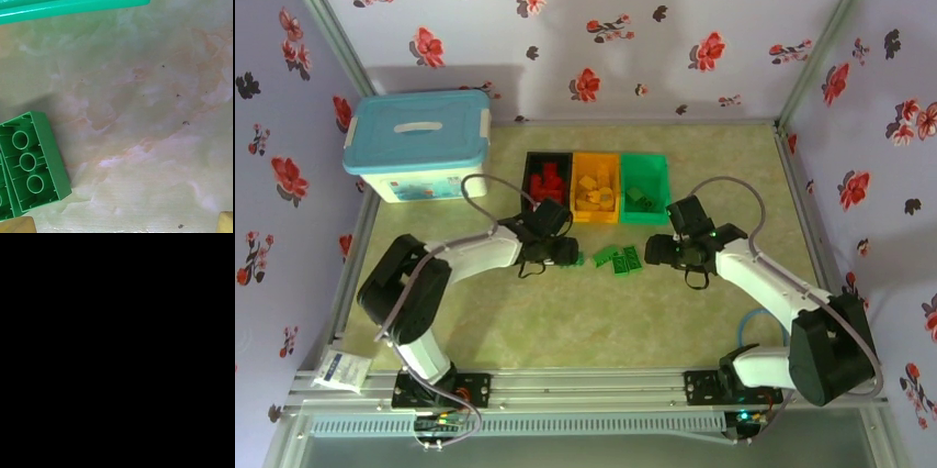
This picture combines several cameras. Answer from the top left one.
Which side of the fingers is the green bin at (50, 7) on, and how far over?
A. left 1.8 inches
B. right 1.8 inches
A. left 1.8 inches
how much further forward from the jaw tips to the green bin at (50, 7)
A. 10.9 inches
B. 7.4 inches
C. 3.4 inches
D. 5.0 inches
C. 3.4 inches
